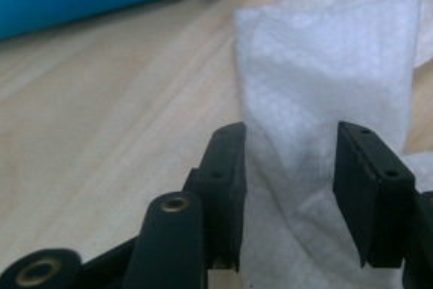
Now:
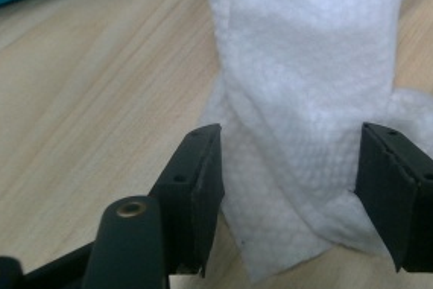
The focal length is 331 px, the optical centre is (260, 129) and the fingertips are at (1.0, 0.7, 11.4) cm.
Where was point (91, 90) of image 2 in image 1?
[132, 130]
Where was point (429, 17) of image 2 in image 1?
out of view
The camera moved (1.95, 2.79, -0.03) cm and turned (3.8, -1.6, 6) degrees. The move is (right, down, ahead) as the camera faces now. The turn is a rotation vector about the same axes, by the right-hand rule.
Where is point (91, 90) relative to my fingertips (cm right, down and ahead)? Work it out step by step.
In image 1: (132, 130)
Lens distortion: small
Without the rotation = (132, 130) rotated by (-3.8, 1.6, -6) degrees = (144, 165)
Shift in y = 165 − 90 = 75 px
Pixels from centre = 165 − 129 = 36 px
Depth = (focal length × move down − pixels from centre × move ahead) ÷ shift = (331 × 2.79 − 36 × (-0.03)) ÷ 75 = (923.49 − (-1.08)) ÷ 75 = 924.57 ÷ 75 = 12.3 cm
Right of the camera = (x − centre x) × depth ÷ focal length = (91 − 260) × 12.3 ÷ 331 = -6.3 cm
Down from the camera = (y − centre y) × depth ÷ focal length = (90 − 129) × 12.3 ÷ 331 = -1.4 cm
Offset = (right, down, depth) − fingertips = (-6.3, -1.4, 12.3) − (1.0, 0.7, 11.4) = (-7.3, -2.1, 0.9) cm
Between the fingers? no
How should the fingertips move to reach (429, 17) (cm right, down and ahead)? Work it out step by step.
In image 1: out of view, so can't triangulate
Depth by eye ≈ 13.6 cm
Right of the camera = (x − centre x) × depth ÷ focal length = (429 − 260) × 13.6 ÷ 331 = 6.9 cm
Down from the camera = (y − centre y) × depth ÷ focal length = (17 − 129) × 13.6 ÷ 331 = -4.6 cm
Offset = (right, down, depth) − fingertips = (6.9, -4.6, 13.6) − (1.0, 0.7, 11.4) = (5.9, -5.3, 2.2) cm
Between the fingers? no
